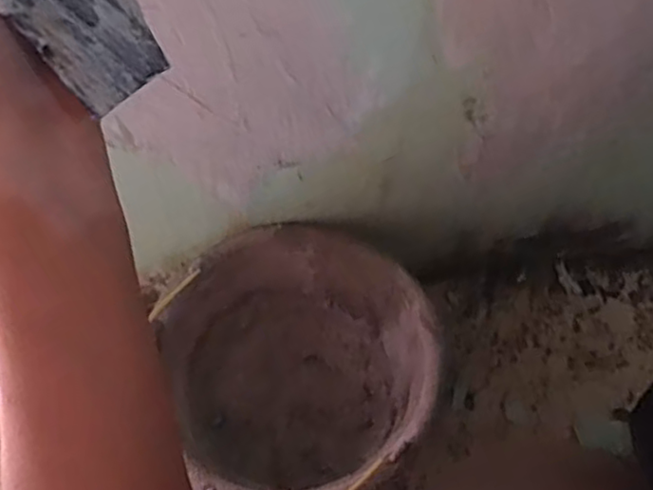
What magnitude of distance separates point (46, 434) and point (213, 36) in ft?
0.949

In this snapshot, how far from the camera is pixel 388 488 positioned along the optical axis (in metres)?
0.790

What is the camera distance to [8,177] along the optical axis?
23.6 centimetres

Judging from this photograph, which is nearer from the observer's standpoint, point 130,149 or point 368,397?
point 130,149

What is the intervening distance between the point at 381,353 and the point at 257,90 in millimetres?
352

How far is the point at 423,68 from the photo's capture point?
53.2cm

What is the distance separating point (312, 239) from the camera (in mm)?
720

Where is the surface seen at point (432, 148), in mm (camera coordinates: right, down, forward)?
(97, -89, 631)

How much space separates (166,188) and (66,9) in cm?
40.1

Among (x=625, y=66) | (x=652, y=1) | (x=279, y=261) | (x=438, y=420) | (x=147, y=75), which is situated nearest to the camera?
(x=147, y=75)

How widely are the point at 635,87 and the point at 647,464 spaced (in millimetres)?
324

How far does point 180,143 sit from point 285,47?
5.15 inches

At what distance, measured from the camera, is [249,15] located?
0.460 m

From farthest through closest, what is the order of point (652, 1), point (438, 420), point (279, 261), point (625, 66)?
point (438, 420), point (279, 261), point (625, 66), point (652, 1)

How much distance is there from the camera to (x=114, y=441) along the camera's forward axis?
0.315 meters

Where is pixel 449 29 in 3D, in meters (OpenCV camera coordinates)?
(0.090, -0.157, 0.503)

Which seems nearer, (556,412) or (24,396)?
(24,396)

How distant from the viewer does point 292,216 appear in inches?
27.48

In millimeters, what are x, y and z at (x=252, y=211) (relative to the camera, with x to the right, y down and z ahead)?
(-75, -34, 684)

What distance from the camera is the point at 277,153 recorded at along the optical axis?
60.2cm

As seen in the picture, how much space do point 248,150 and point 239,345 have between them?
29.8 cm

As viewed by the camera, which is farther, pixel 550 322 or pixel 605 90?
pixel 550 322

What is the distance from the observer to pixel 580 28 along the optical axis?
520mm
